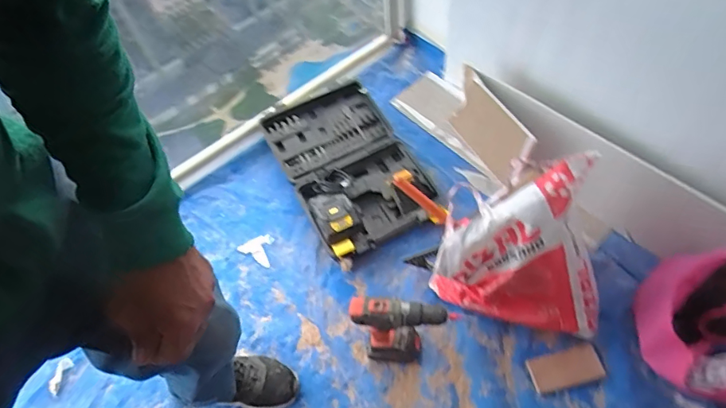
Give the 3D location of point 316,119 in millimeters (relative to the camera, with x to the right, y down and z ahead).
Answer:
(-139, -257, 1457)

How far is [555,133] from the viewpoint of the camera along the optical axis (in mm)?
1187

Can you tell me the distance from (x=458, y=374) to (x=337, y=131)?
77.5cm

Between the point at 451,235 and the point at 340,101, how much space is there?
27.34 inches

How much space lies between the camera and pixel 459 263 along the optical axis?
1002mm

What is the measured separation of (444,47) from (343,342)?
970 mm

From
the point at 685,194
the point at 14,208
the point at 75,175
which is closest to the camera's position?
the point at 75,175

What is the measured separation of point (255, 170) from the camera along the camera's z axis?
1.41 meters

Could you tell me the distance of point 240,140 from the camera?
1431 mm

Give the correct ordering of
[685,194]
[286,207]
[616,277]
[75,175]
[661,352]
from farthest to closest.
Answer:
[286,207] → [616,277] → [685,194] → [661,352] → [75,175]

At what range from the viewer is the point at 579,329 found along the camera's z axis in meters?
1.01

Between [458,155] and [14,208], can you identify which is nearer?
[14,208]

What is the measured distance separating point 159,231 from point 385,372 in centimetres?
79.3

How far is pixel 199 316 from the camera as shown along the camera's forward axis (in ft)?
1.39

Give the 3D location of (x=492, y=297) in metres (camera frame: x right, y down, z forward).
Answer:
(0.284, 0.203, 1.019)

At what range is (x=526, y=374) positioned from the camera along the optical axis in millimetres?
1036

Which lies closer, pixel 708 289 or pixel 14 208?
pixel 14 208

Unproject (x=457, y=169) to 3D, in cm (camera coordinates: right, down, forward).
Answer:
(28.1, -10.1, 138.8)

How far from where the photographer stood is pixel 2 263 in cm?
41.2

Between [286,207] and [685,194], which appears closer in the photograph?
[685,194]

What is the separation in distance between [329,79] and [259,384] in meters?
0.96

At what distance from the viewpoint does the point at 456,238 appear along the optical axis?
0.94 meters

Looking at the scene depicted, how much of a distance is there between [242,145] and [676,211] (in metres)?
1.16
